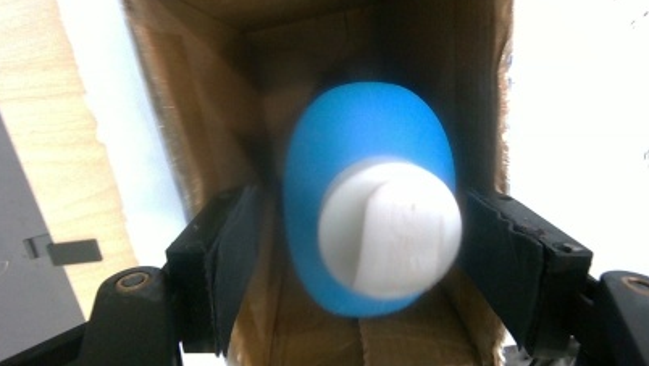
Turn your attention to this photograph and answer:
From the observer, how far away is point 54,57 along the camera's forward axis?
26.1 centimetres

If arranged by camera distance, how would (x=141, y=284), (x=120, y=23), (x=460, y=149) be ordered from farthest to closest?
(x=120, y=23) > (x=460, y=149) > (x=141, y=284)

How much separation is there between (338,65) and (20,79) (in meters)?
0.243

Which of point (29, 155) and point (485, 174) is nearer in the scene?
point (485, 174)

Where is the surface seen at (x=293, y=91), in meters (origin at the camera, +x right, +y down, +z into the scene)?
(-0.023, -0.066, 0.254)

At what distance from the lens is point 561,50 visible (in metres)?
0.251

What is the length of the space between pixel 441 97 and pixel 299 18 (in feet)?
0.456

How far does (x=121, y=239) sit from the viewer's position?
0.302m

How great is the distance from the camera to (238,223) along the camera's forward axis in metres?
0.084

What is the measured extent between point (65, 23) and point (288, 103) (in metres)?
0.170

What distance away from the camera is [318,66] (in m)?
0.249

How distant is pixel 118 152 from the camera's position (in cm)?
27.5

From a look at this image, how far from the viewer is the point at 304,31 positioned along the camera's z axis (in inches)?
9.57

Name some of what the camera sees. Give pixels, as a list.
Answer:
- white cap [388,229]

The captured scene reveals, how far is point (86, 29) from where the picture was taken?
25.1 cm

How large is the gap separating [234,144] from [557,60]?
0.240 m

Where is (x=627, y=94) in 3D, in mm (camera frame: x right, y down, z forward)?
(225, -66, 260)

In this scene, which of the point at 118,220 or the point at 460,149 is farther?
the point at 118,220
